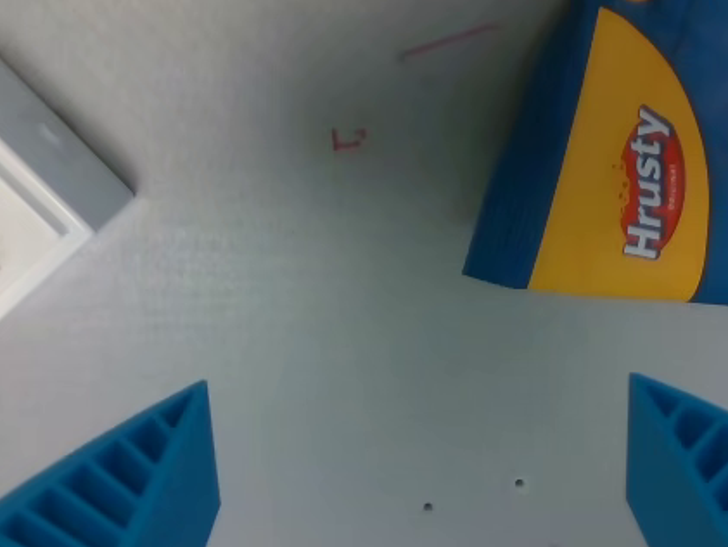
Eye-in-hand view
Prompt: Estimate the distance from the camera to the surface at 433,139. Give it in centimetres. A rough figure will do.
Response: 36 cm

Prompt: Depth estimate for the surface at 490,9, please. Give it in centimetres. A rough figure will do.
Response: 34 cm

Prompt: Which has the larger depth value, the surface at 479,492 or the surface at 554,172?
Response: the surface at 479,492

Prompt: Tell me the distance from the viewpoint to the surface at 256,283. Give it in centimetres. A rough figure will do.
Response: 38 cm

Prompt: Let me know the depth of the surface at 623,305. Give it in centimetres. A rough figure will do.
Response: 38 cm

Prompt: Estimate the real-world distance between the surface at 554,172 and the surface at 97,47. Give it in centimetres. A rough figure will do.
Response: 15 cm

Prompt: I'd like the distance from the camera to the surface at 97,47. Give it in centimetres. A rough figure will do.
Response: 35 cm

